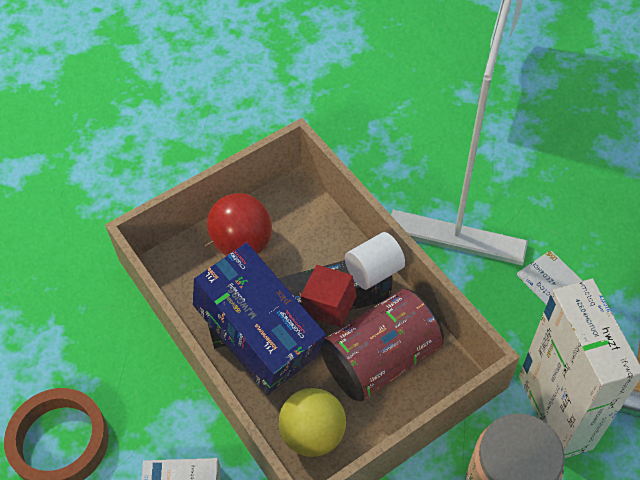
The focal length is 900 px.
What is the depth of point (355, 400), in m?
0.94
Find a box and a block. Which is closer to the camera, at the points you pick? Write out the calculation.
Box: pixel (579, 367), depth ≈ 78.3 cm
Block: pixel (329, 295), depth ≈ 90.0 cm
Compare the depths: 78.3 < 90.0
Answer: box
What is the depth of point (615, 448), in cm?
90.6
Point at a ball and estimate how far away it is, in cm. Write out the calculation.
Pixel: (312, 422)
Edge pixels: (312, 388), (312, 456)
Size in pixels = 456 - 388 = 68 px
Actual size ≈ 6.5 cm
Depth = focal length * actual size / size in pixels = 900 * 6.5 / 68 = 86.0 cm
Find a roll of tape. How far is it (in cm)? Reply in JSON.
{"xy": [42, 407], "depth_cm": 92.8}
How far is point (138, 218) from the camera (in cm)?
99.1
